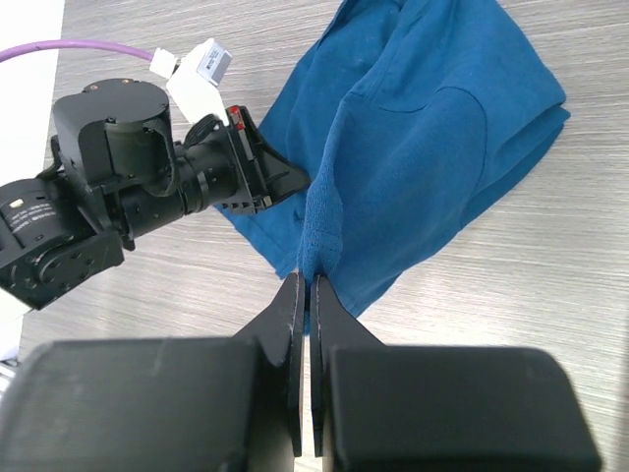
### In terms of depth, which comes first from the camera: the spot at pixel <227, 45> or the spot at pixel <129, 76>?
The spot at pixel <227, 45> is closer to the camera.

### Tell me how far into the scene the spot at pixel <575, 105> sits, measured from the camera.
34.3cm from the camera.

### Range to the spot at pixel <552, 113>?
33.3cm, roughly.

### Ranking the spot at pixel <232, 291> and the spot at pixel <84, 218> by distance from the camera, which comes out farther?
Looks like the spot at pixel <232, 291>.

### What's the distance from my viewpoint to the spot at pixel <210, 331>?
That's 49.9cm.

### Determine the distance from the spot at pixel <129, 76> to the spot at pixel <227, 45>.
~18.9cm

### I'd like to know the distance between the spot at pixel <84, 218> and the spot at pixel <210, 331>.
They're about 27.1cm apart.

